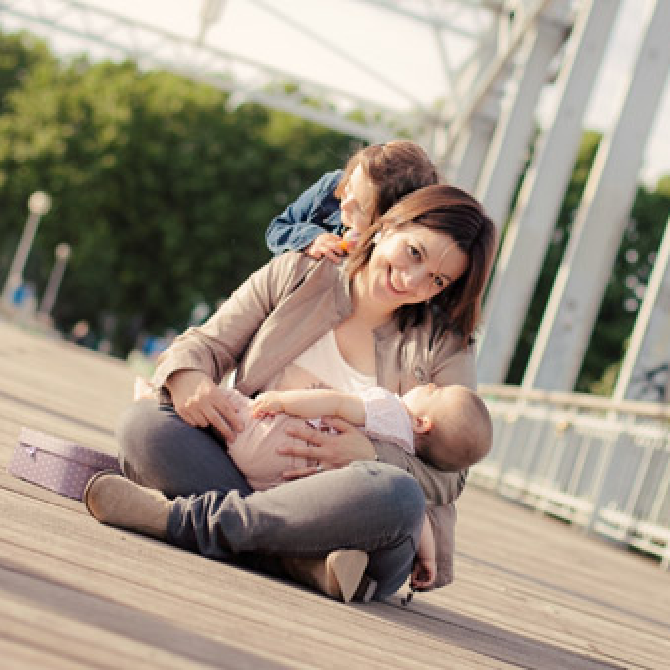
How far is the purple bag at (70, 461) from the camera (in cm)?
330.5
